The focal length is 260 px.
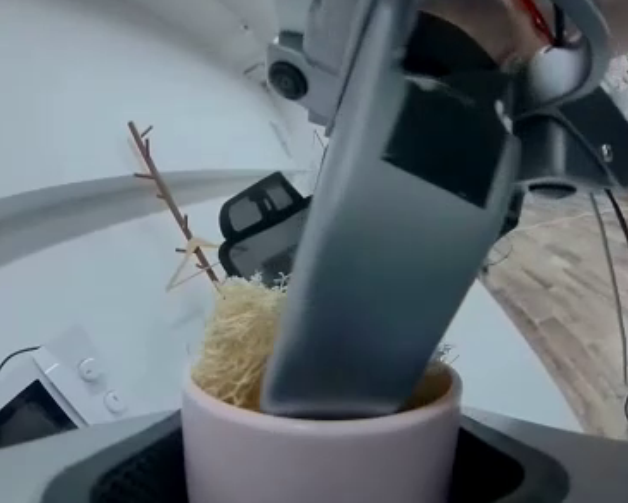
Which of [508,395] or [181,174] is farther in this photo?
[181,174]

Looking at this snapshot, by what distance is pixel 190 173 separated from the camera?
146.0 centimetres

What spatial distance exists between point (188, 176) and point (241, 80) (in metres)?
2.259

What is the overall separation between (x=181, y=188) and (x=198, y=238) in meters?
0.563

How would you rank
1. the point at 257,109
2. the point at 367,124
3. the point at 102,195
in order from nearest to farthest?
the point at 367,124 < the point at 102,195 < the point at 257,109

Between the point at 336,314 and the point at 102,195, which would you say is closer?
the point at 336,314

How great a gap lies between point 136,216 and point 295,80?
131.5 centimetres

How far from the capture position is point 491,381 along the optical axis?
210mm

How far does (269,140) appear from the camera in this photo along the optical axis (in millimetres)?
2956

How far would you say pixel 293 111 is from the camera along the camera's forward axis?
3.911 m

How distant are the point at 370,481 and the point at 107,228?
1.285 m

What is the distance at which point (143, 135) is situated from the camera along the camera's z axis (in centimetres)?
106.6

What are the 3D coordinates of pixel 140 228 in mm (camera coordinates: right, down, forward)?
(-825, -127, 1113)

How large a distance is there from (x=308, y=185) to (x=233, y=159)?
1956 mm

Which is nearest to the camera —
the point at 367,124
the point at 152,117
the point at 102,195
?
the point at 367,124

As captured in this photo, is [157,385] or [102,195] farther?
[102,195]

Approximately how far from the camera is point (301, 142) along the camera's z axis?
4.018 meters

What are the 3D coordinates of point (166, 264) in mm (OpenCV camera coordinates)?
(-724, 51, 1175)

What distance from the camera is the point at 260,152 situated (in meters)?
2.556

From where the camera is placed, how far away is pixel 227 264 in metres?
1.043

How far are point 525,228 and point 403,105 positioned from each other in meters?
2.675

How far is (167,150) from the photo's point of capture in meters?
1.303

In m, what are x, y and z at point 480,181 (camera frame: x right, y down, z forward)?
(0.033, -0.014, 0.046)
